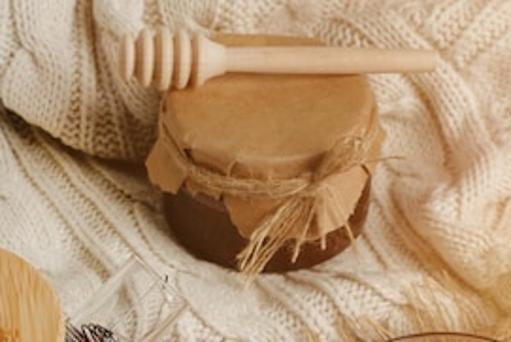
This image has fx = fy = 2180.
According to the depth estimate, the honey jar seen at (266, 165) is 34.7 inches from the camera.
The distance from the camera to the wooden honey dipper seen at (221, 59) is 35.5 inches.
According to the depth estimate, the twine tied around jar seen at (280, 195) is 35.0 inches from the camera.
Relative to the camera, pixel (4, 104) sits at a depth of 37.6 inches.
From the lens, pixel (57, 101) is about 37.2 inches away.
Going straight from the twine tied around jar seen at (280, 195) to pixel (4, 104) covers 5.6 inches.
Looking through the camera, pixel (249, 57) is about 35.6 inches away.
